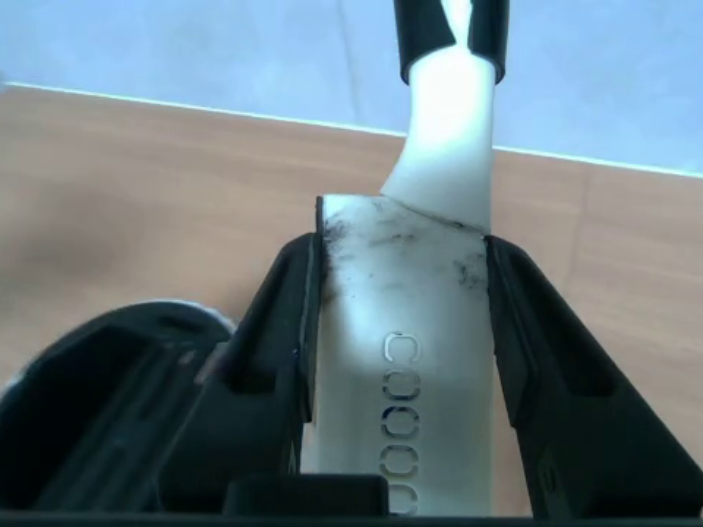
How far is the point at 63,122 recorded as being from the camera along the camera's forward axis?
2.927 feet

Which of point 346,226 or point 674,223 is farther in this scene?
point 674,223

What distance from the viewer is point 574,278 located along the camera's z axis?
457mm

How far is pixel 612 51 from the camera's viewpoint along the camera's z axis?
44.4 centimetres

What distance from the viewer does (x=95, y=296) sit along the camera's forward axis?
1.831ft

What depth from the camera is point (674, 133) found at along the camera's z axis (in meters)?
0.48

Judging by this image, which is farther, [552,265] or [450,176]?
[552,265]

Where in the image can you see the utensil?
(404, 366)

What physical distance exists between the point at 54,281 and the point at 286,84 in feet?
1.25

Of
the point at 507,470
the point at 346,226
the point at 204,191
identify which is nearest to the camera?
the point at 346,226

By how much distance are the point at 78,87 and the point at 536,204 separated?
75.8 centimetres

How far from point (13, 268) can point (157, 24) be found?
0.37 meters

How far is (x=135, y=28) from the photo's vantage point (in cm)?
66.0

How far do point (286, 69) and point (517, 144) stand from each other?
305 mm

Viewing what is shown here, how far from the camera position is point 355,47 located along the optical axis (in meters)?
0.55

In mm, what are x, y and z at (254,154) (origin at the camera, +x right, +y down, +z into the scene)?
(-141, -160, 702)

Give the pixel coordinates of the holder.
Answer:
[93, 425]

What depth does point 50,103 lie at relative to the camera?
90.3 cm

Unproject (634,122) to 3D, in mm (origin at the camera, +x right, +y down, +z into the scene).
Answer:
(297, -148, 488)
